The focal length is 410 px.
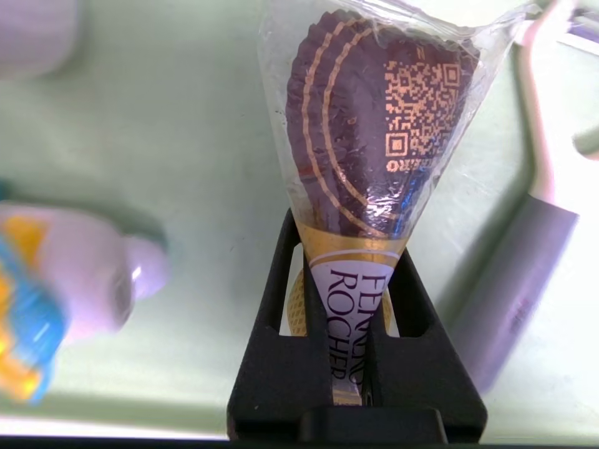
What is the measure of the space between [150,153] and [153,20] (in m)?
0.044

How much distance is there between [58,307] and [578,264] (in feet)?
0.610

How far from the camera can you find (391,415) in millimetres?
63

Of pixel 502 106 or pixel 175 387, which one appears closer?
pixel 502 106

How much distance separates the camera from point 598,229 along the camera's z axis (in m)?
0.154

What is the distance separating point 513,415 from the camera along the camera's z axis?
192 millimetres

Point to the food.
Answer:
(370, 125)

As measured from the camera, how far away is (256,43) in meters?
0.130

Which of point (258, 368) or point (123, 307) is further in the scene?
point (123, 307)

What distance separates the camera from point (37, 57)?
5.26 inches

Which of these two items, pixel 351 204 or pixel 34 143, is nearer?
pixel 351 204

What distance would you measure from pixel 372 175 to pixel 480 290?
4.00 inches

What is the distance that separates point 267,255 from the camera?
0.162m

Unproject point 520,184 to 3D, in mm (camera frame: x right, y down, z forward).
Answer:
(81, -15, 148)

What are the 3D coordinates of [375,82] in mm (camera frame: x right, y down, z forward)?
(13, -25, 72)

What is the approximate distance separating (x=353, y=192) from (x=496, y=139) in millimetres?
91

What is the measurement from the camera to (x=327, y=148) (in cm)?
7.6

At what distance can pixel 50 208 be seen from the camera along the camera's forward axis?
0.508ft
